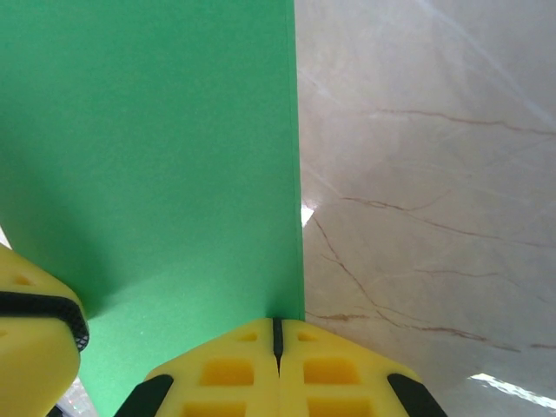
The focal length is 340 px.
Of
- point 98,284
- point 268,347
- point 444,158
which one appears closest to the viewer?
point 444,158

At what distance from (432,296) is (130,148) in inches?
2.92

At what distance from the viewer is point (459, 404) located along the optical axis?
72 mm

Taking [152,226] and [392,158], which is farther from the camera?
[152,226]

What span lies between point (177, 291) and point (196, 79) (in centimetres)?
5.8

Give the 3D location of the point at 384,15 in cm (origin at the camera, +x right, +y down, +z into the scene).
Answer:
(1.6, -2.8, 4.9)

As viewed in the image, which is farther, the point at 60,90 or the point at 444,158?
the point at 60,90

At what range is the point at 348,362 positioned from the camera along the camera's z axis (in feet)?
0.226

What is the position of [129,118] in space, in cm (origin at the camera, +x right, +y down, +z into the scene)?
(-3.3, -2.1, 7.9)

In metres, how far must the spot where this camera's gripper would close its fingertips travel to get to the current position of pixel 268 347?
0.020

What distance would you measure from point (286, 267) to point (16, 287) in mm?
61

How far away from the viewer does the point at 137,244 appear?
0.311 feet

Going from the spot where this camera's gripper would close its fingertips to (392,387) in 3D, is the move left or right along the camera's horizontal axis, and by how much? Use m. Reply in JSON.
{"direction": "right", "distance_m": 0.019}

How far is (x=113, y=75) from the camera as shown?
7.6 cm

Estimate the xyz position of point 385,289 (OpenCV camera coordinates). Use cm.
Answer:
(2.3, 1.6, 7.0)

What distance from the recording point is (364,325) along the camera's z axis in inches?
3.03

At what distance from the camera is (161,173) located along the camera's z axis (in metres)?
0.082

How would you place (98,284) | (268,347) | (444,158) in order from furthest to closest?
(98,284)
(268,347)
(444,158)

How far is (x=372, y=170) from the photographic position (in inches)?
2.38

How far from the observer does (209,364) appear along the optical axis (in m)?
0.070

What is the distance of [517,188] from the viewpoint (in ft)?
0.163

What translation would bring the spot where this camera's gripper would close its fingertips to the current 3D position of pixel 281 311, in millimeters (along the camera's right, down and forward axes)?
(0, -9, -5)

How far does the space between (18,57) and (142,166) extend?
0.122ft

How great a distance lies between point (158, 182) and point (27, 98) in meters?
0.038

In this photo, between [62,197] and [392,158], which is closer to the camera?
[392,158]

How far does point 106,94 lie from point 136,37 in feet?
0.053
